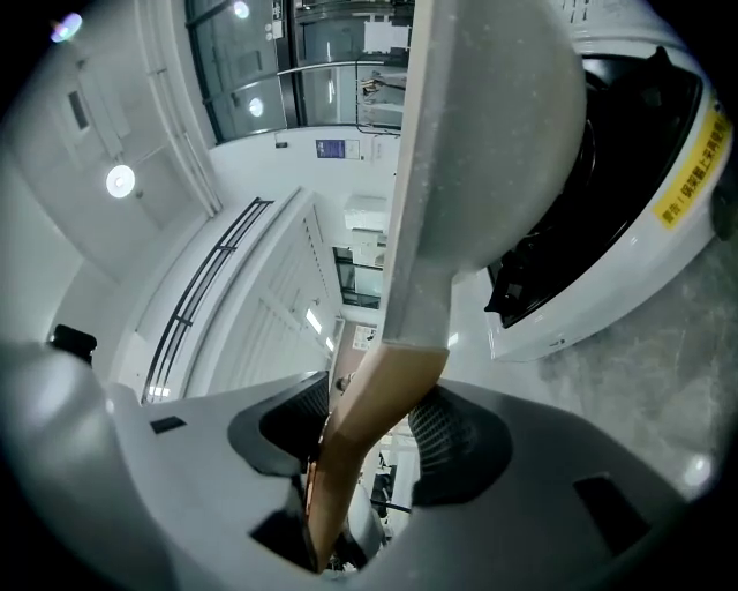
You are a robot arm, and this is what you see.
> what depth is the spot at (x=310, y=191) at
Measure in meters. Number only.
2.703
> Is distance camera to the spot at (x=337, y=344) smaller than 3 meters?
no
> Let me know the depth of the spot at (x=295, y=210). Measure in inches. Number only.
94.7
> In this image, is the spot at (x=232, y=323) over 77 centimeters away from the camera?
yes
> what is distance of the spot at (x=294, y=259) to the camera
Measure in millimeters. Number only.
3116
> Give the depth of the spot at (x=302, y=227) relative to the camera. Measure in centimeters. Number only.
318.3
